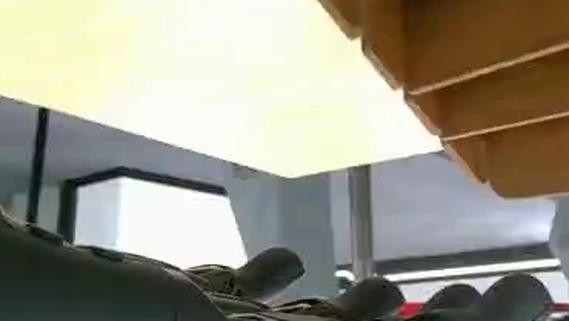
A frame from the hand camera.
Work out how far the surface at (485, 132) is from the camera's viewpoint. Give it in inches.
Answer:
Roughly 9.3in.
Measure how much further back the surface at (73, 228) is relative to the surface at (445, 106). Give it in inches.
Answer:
Roughly 136.4in.
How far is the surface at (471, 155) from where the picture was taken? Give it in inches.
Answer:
Roughly 9.2in.
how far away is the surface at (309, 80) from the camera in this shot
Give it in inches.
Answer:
Roughly 19.3in.
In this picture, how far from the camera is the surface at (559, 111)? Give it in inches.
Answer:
Roughly 7.8in.
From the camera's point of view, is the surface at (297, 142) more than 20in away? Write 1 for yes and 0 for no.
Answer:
1
